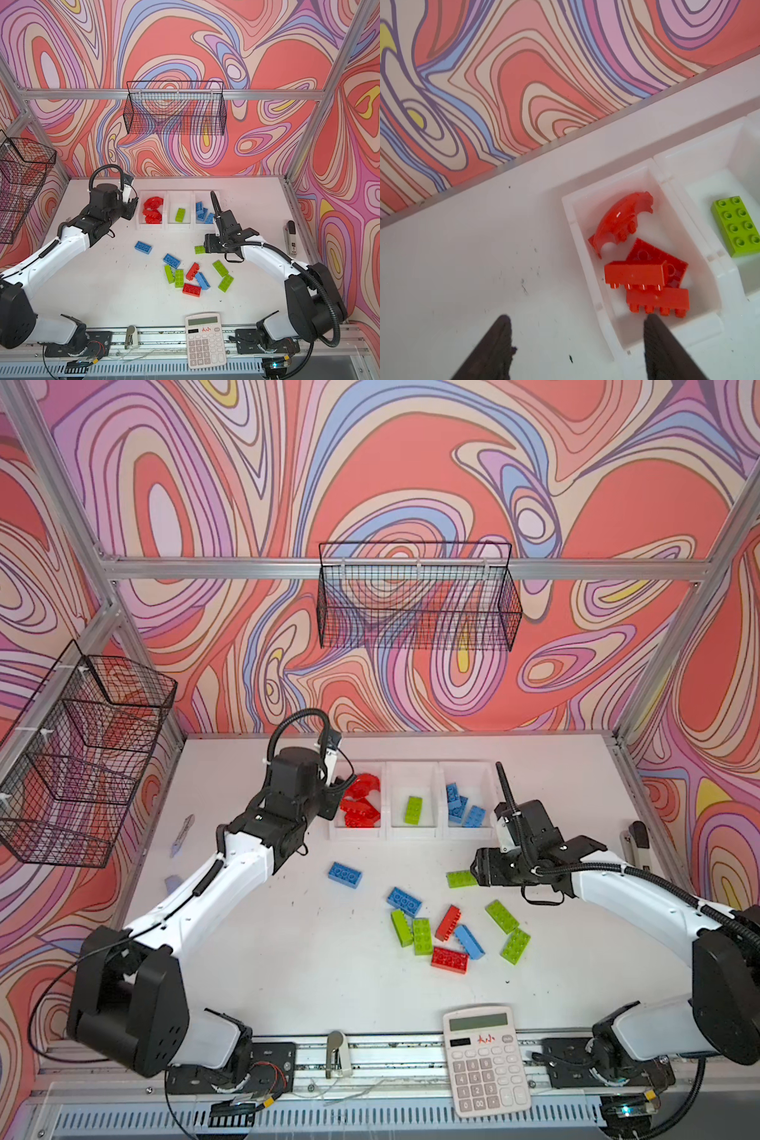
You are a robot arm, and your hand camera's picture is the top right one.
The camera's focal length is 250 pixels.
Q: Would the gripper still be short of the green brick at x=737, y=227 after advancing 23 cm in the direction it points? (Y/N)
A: N
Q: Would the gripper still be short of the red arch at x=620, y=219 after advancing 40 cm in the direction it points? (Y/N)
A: N
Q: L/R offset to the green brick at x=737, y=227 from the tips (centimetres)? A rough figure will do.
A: From here, 19 cm to the right.
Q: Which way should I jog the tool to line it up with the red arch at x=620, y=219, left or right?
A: Right.
